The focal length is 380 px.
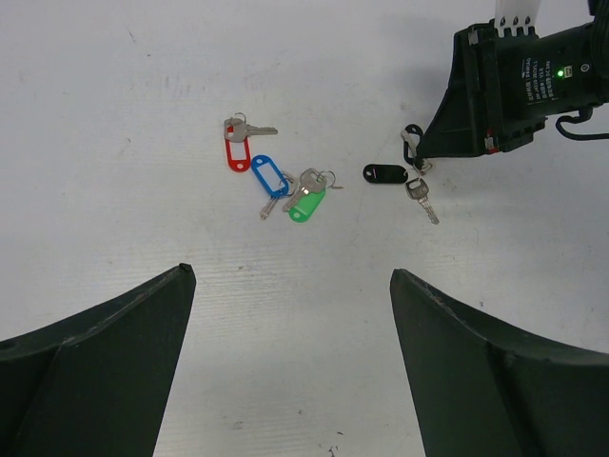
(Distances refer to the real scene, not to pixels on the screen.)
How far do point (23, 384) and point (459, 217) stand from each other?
39.4 cm

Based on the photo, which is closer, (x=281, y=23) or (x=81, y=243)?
(x=81, y=243)

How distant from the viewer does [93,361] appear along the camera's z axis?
81 millimetres

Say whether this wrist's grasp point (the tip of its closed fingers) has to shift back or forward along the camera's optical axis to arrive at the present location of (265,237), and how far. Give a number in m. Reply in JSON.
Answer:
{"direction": "forward", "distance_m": 0.199}

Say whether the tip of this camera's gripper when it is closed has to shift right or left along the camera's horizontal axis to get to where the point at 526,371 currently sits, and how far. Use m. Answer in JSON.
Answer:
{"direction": "right", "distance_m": 0.040}

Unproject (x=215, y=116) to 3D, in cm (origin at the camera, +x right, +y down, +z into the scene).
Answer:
(-8.6, -11.5, 36.9)

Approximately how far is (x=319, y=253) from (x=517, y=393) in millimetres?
295

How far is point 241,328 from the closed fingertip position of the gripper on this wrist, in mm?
194

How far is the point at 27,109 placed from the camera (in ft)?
1.11

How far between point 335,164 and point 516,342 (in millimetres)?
317

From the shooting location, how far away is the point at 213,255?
336mm

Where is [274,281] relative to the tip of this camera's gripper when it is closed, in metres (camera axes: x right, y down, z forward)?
(-0.020, 0.027, 0.191)

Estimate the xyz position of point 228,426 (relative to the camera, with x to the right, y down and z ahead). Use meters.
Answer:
(-0.060, 0.158, 0.305)

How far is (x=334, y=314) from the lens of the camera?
0.34 meters

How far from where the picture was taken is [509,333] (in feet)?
0.27

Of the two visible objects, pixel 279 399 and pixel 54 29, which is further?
pixel 54 29

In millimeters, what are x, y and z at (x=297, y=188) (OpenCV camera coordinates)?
(-5, -42, 365)

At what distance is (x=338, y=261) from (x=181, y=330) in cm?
23.3

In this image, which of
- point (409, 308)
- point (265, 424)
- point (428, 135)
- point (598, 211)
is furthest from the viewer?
point (598, 211)

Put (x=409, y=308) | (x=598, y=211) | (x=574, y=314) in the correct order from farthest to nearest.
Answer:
1. (x=598, y=211)
2. (x=574, y=314)
3. (x=409, y=308)

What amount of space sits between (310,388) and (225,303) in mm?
104

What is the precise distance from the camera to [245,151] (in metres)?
0.36

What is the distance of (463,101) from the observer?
31.4cm

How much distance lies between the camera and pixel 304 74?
15.74 inches

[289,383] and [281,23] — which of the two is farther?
[281,23]

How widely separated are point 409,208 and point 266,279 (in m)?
0.16

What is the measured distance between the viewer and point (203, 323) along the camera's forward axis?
32.0 cm
